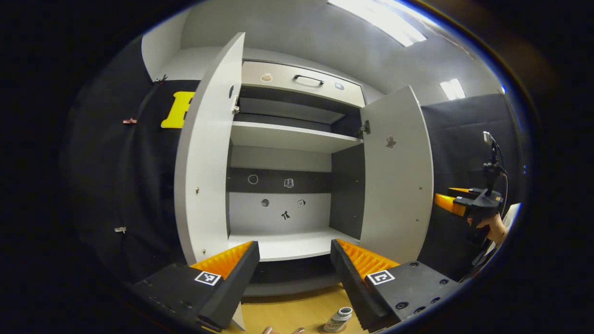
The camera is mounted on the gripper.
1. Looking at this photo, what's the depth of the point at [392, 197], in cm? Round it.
40 centimeters.
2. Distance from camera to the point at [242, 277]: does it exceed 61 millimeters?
Yes.
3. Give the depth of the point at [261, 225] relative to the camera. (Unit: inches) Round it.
25 inches.
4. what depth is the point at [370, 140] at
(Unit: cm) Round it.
52 centimeters.
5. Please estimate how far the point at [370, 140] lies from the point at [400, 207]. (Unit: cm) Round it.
30 centimeters.
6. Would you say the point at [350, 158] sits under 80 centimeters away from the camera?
Yes.
